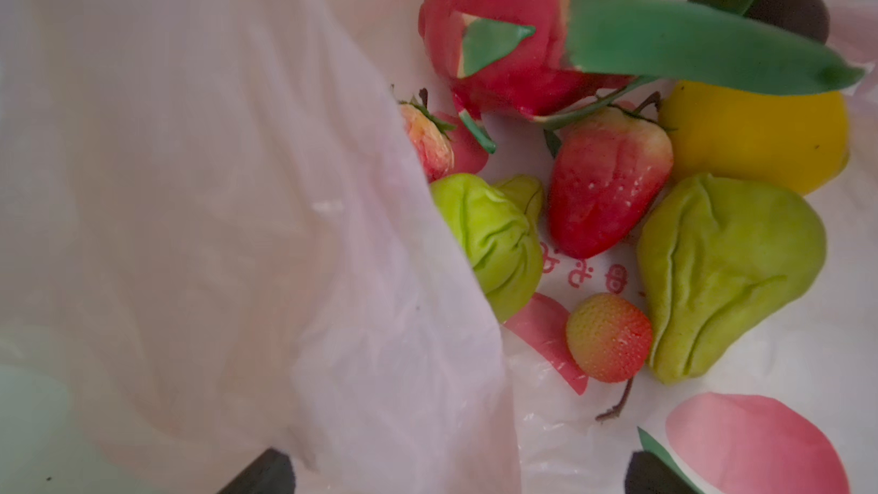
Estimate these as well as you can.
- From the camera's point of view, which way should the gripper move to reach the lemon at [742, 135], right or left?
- Right
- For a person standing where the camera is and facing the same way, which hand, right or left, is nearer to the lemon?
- Right
